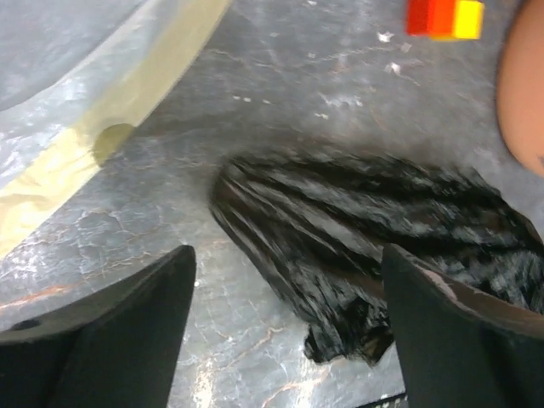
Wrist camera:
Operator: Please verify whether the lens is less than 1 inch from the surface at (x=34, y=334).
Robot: no
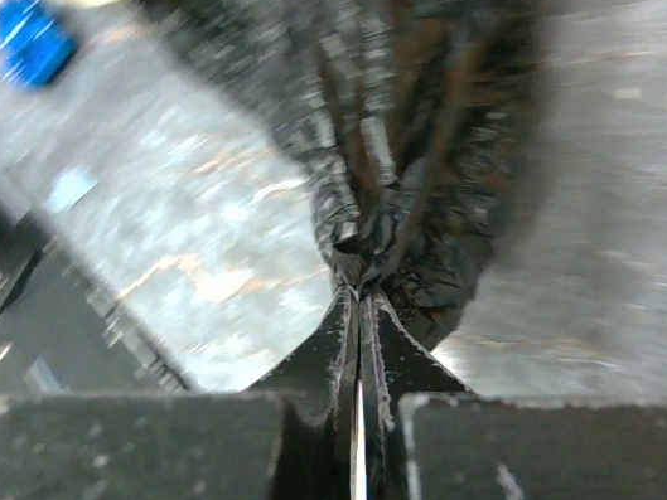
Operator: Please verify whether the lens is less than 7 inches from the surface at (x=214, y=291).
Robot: no
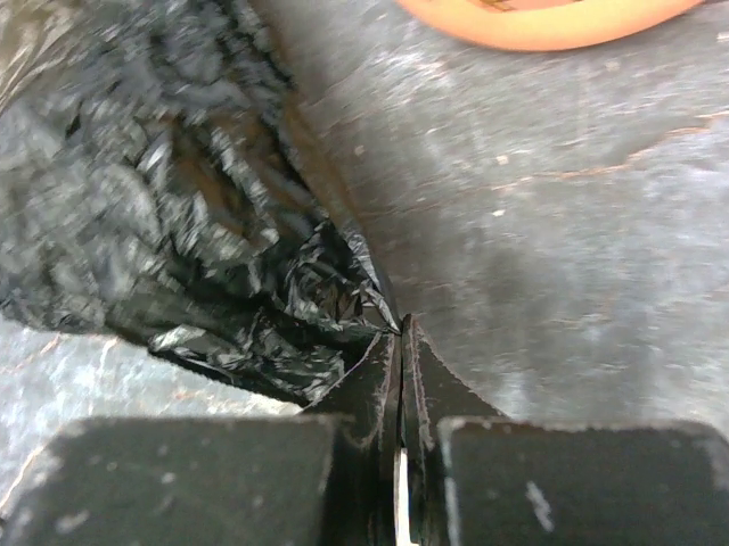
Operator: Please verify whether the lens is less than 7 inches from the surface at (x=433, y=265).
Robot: no
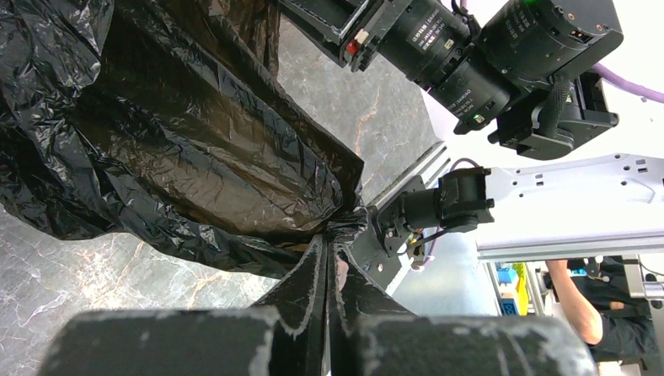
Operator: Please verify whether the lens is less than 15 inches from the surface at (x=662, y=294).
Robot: no
